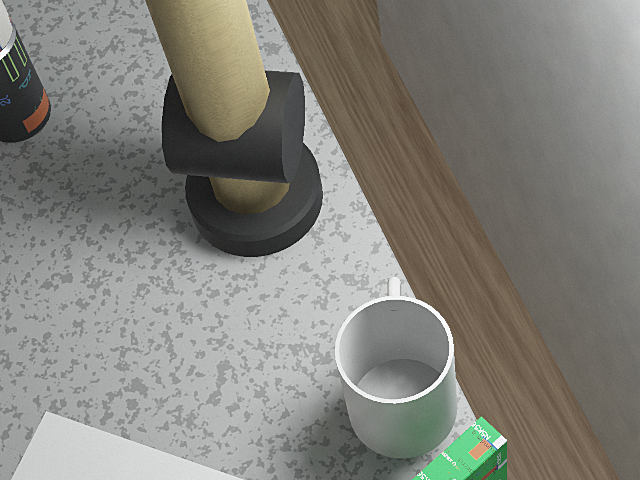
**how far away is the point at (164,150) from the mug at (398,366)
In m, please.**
0.26 m.

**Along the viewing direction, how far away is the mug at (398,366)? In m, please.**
1.17 m.

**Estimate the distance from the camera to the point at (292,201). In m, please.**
1.22 m.

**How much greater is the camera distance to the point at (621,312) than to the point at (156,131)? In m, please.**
0.28 m.

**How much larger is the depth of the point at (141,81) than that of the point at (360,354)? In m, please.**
0.22 m.

